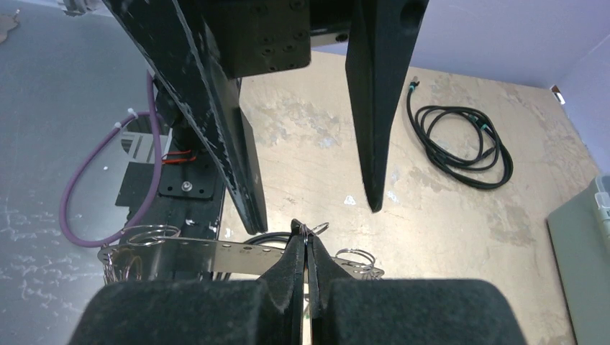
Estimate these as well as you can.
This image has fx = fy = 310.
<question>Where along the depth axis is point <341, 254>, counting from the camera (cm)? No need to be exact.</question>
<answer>42 cm.</answer>
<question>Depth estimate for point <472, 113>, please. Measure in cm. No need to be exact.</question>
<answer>61 cm.</answer>
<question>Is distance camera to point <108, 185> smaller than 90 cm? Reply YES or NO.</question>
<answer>YES.</answer>
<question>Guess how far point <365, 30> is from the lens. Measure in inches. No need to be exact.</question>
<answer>4 in.</answer>
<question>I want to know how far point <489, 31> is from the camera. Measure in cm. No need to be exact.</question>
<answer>64 cm.</answer>
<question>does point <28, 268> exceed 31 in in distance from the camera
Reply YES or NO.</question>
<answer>NO.</answer>
